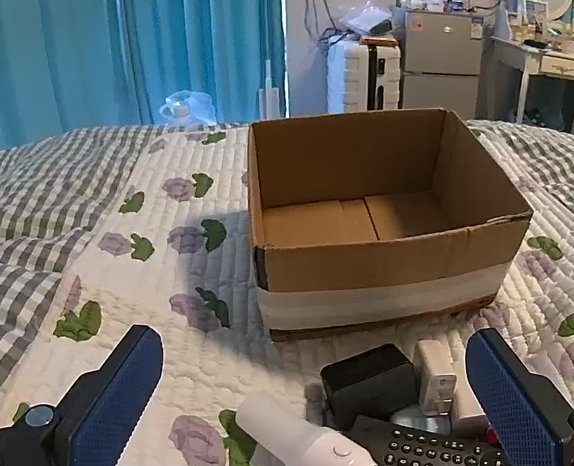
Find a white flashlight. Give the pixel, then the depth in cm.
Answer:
(312, 449), 22.9 cm

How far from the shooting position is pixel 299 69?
2096mm

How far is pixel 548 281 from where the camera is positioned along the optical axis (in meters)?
0.355

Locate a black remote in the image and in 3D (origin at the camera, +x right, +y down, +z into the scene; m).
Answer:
[442,458], at (0.105, 0.158, 0.241)

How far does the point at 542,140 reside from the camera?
1.846 ft

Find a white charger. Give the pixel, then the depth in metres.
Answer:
(433, 372), 0.273 metres

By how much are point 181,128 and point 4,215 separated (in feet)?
1.092

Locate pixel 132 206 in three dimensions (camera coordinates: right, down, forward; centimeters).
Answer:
(-17.8, -2.9, 44.9)

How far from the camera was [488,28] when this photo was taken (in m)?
1.838

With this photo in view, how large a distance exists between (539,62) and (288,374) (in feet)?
6.501

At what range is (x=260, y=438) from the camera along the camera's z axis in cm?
25.2

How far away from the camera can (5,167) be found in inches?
22.87

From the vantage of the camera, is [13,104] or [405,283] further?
[13,104]

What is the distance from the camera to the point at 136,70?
2052 millimetres

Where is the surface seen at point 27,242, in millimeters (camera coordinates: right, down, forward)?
(-246, 11, 335)

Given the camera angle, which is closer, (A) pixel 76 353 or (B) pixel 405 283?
(A) pixel 76 353

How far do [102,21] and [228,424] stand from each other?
2099 mm

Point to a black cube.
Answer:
(370, 383)

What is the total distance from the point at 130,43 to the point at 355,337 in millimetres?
2171

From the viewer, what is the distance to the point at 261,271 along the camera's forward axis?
281 millimetres

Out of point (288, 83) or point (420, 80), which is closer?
point (420, 80)
